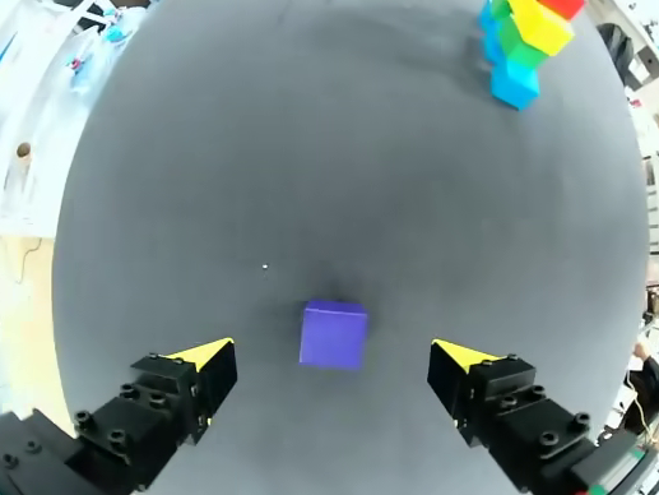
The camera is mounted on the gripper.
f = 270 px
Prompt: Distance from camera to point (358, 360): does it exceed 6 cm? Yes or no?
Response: Yes.

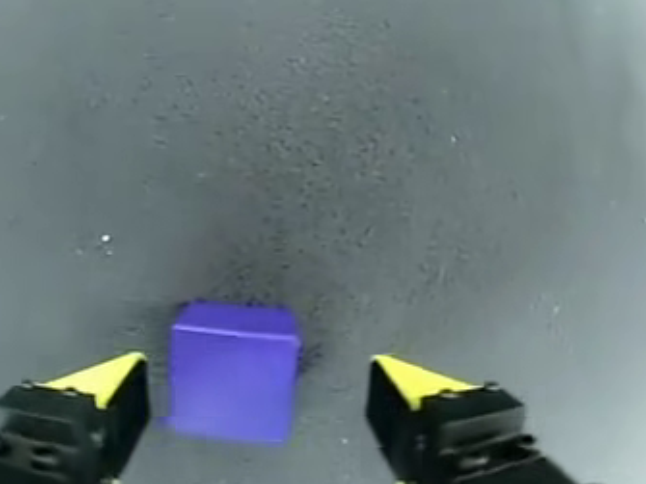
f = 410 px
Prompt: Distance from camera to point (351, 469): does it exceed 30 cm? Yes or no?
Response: No.

